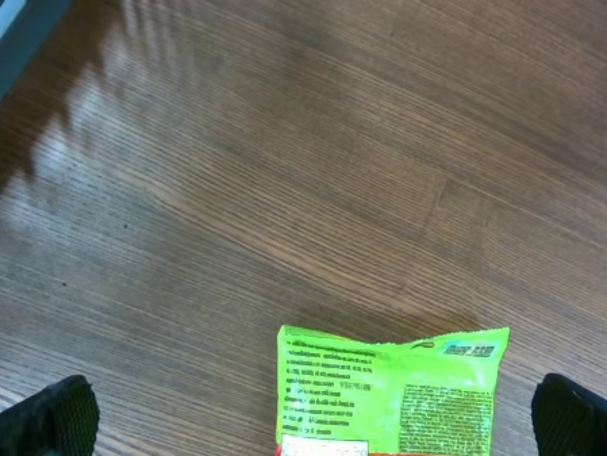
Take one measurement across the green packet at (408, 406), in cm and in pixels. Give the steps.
True span: about 12.8 cm
Endpoints: (277, 405), (492, 408)
Span in pixels = sqrt((492 - 277)^2 + (408 - 405)^2) = 215 px
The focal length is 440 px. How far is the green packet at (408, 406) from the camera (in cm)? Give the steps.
Distance from the camera = focal length * true span / span in pixels = 440 * 12.8 / 215 = 26.2 cm
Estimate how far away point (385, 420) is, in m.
0.242
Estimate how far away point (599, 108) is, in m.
0.322
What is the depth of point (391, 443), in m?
0.241
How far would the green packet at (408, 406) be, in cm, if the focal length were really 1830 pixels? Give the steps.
Distance from the camera = focal length * true span / span in pixels = 1830 * 12.8 / 215 = 108.9 cm
